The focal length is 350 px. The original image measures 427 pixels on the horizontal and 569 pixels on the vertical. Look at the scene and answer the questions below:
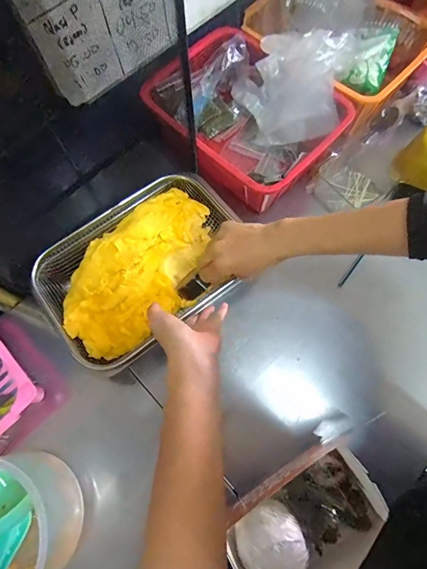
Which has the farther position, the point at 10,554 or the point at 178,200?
the point at 178,200

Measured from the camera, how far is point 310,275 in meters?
0.569

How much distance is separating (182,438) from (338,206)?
0.462m

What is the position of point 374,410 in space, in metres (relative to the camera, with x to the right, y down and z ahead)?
(0.232, 0.182, 0.506)

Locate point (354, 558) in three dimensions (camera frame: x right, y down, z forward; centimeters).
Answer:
(17.0, 33.2, 42.3)

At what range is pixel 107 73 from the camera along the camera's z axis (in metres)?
0.516

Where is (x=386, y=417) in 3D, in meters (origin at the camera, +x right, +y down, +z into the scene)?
(0.246, 0.189, 0.498)

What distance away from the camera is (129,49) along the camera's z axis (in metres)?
0.516

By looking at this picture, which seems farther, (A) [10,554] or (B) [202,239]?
(B) [202,239]

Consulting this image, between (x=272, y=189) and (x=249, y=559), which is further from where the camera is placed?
(x=272, y=189)

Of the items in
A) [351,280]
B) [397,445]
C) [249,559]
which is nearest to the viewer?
[249,559]

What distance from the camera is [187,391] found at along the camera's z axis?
31.9 centimetres

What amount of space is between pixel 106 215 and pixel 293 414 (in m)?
0.414

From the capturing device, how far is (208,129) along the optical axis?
2.160 feet

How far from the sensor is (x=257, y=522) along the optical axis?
41.7cm

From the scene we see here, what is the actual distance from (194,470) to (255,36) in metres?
0.684

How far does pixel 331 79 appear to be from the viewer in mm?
557

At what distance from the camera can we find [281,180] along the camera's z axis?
1.672ft

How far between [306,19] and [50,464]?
87.2cm

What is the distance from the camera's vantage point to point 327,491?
1.428 feet

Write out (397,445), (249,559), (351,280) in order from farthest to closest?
(351,280), (397,445), (249,559)

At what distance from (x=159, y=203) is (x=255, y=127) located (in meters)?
0.235

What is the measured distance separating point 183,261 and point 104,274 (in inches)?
4.79
